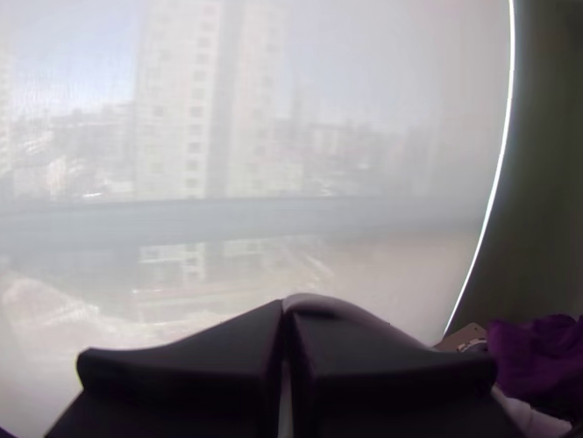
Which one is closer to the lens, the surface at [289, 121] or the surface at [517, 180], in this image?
The surface at [289, 121].

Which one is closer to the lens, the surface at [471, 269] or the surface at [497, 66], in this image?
The surface at [497, 66].

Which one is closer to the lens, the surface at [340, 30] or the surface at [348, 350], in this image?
The surface at [348, 350].

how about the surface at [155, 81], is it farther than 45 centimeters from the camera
No.

